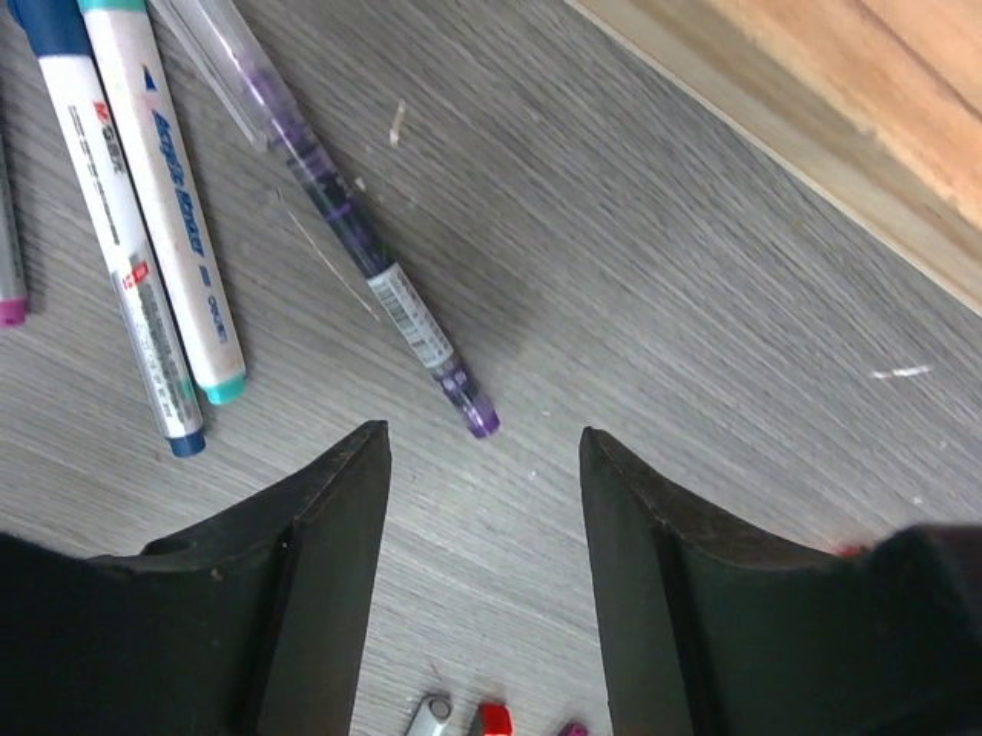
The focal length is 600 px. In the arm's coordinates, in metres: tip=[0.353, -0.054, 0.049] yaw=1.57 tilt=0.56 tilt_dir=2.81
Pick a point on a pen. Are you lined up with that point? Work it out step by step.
Pen: at (59, 37)
Where the gripper would land: (466, 398)
Offset right in the image: about -0.086 m
Offset up in the image: about 0.089 m
Image right, in the arm's axes = (cos(yaw), sin(yaw)) = (cos(1.57), sin(1.57)) = (0.001, 1.000)
Image up, in the arm's axes = (-sin(yaw), cos(yaw)) = (-1.000, 0.001)
Move = offset right * image right + offset up * image up = -0.086 * (0.001, 1.000) + 0.089 * (-1.000, 0.001) = (-0.089, -0.086) m
New position = tip + move = (0.353, -0.054) + (-0.089, -0.086) = (0.264, -0.140) m
Distance to move = sqrt((-0.089)^2 + (-0.086)^2) = 0.124 m
Lined up (within 0.02 m)? 0.124 >= 0.02, so no
